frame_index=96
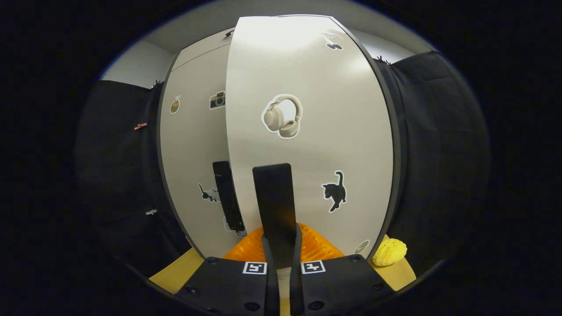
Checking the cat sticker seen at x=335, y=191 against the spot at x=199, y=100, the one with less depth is the cat sticker seen at x=335, y=191.
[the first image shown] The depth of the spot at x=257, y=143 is 5.2 inches.
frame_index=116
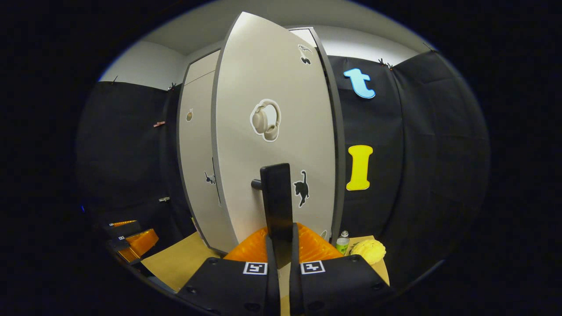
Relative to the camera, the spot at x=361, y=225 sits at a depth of 31.9 inches.
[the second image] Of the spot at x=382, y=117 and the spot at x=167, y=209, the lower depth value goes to the spot at x=382, y=117.
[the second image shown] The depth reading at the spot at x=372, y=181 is 29.9 inches.
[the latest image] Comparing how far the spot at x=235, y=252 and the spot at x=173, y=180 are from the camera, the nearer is the spot at x=235, y=252.
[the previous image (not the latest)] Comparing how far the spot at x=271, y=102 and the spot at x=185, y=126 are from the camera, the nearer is the spot at x=271, y=102.
